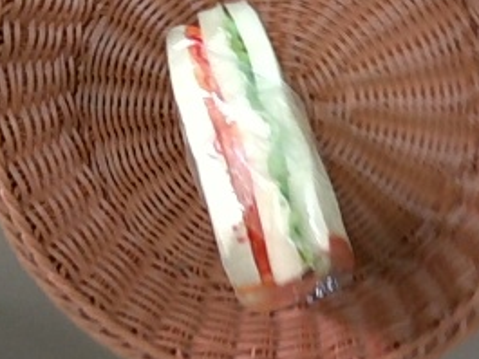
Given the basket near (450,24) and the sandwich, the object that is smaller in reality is the sandwich.
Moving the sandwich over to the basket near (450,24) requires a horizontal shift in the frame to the right.
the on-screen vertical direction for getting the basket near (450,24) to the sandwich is down
